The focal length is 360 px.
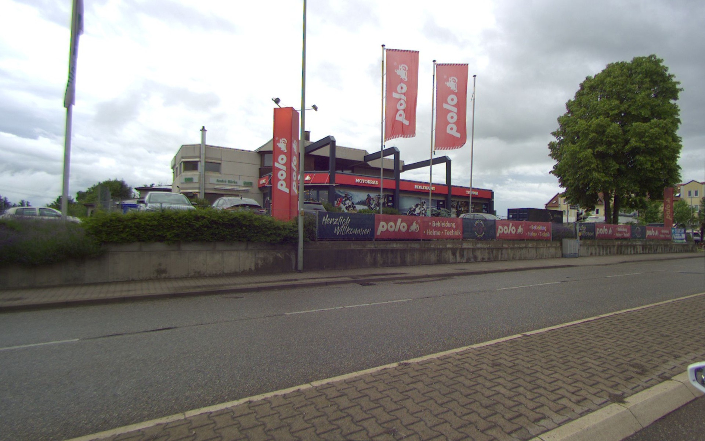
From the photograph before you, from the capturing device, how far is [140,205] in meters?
10.3

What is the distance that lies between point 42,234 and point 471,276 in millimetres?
12113

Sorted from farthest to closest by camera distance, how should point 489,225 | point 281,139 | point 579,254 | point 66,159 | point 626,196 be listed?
point 626,196 → point 579,254 → point 489,225 → point 281,139 → point 66,159

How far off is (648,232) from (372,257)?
26.4 m

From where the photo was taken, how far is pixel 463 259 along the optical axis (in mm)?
16840

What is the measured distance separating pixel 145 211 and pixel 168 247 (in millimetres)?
1155

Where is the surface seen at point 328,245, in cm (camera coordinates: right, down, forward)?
(-97, 79, 1334)

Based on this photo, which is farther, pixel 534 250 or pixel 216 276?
pixel 534 250

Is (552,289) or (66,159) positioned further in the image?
(66,159)

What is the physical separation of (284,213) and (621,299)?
10.1m

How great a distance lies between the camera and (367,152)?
39.4m

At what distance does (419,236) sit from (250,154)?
2493 cm

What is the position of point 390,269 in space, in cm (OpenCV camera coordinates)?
(129, 162, 1325)

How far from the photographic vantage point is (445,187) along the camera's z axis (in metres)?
39.2

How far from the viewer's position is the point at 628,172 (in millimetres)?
33330

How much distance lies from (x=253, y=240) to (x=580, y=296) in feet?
30.3

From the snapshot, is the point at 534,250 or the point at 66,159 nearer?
the point at 66,159

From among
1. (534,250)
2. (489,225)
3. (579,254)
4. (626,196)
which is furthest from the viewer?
(626,196)

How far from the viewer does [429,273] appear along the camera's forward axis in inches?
505

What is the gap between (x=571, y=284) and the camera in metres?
9.92

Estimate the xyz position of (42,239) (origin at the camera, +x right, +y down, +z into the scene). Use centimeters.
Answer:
(-771, 38, 889)

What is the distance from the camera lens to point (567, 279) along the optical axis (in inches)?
432

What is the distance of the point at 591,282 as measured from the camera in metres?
10.4
